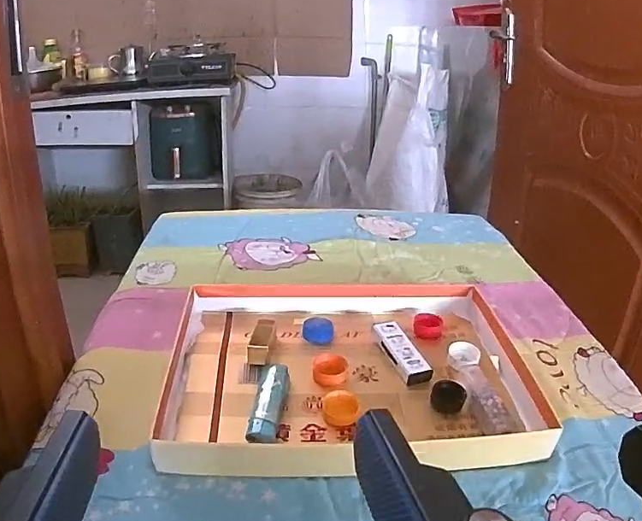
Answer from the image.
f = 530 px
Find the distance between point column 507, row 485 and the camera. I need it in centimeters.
Roughly 33.7 centimeters
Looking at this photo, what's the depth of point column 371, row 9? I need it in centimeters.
Roughly 213.6 centimeters
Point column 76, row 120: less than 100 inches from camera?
Yes
